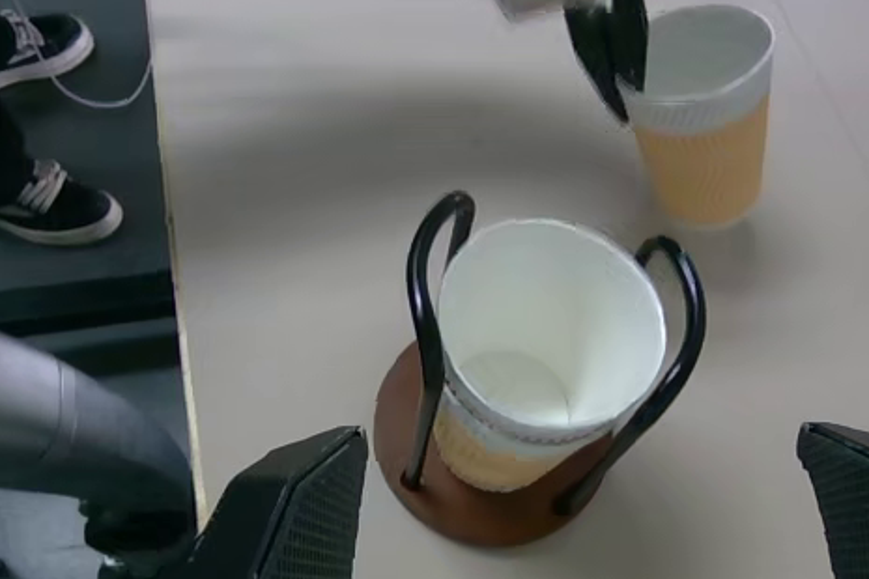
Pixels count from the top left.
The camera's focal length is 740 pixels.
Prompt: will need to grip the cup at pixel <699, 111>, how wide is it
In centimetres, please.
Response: Close to 6.4 cm.

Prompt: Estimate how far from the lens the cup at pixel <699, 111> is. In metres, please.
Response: 0.319 m or so.

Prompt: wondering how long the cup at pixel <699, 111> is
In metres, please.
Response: My estimate is 0.099 m.

